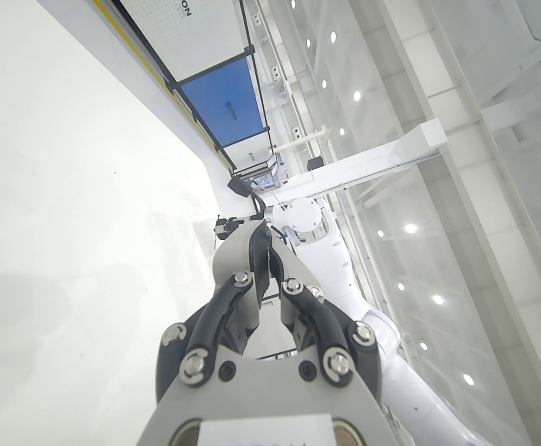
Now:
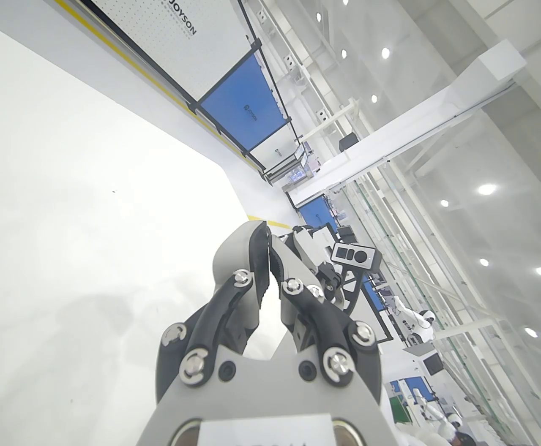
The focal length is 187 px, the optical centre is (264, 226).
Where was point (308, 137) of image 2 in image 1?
[281, 149]
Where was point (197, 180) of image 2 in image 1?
[184, 174]
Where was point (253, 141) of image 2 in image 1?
[229, 138]
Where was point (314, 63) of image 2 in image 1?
[297, 82]
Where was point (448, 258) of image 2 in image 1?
[375, 278]
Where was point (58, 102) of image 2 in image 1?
[72, 72]
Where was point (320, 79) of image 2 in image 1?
[300, 99]
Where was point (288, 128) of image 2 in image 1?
[265, 136]
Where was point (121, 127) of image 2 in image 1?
[125, 108]
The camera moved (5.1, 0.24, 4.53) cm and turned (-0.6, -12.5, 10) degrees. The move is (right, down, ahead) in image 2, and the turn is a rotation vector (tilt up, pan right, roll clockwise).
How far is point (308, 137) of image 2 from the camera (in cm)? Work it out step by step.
Match in image 1: (281, 149)
Lens distortion: small
With the camera's turn undone = (281, 149) rotated by (0.6, 12.5, -10) degrees = (309, 138)
Parallax in x = 309 - 308 = 1 px, too small to triangulate
Depth: about 421.2 cm
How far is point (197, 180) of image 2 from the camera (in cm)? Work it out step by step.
Match in image 1: (184, 174)
Lens distortion: small
With the camera's turn undone = (184, 174) rotated by (0.6, 12.5, -10) degrees = (221, 186)
Parallax in x = 221 - 197 = 24 px
Pixels from centre = 221 - 264 = -43 px
Depth = (focal length * move right - pixels from centre * move ahead) / parallax = (187 * 5.1 - (-43) * 4.53) / 24 = (953.7 - (-194.79)) / 24 = 1148.49 / 24 = 47.9 cm
